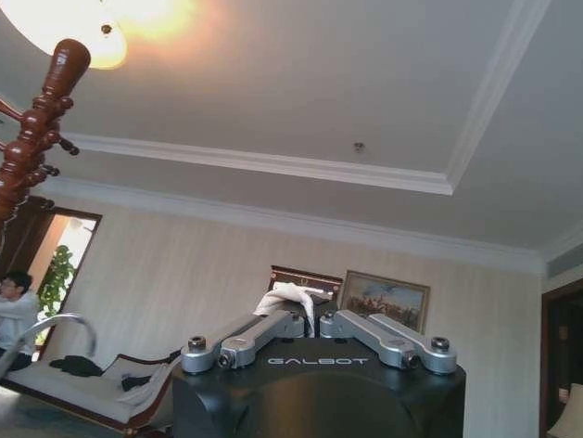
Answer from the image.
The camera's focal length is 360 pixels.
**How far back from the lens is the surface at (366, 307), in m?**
3.543 metres

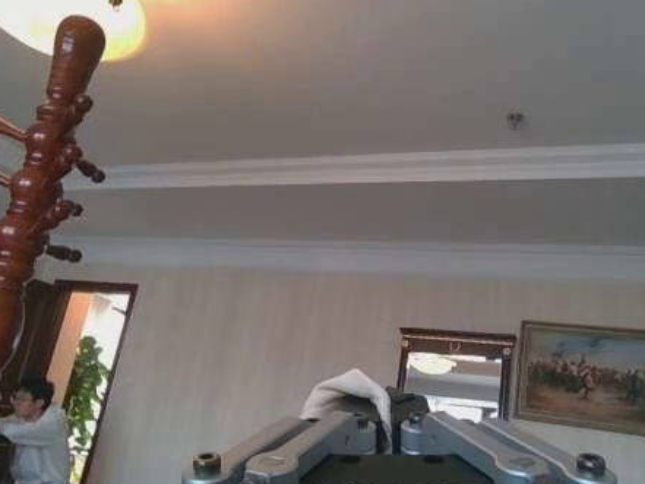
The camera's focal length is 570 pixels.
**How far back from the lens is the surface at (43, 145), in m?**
1.056 metres

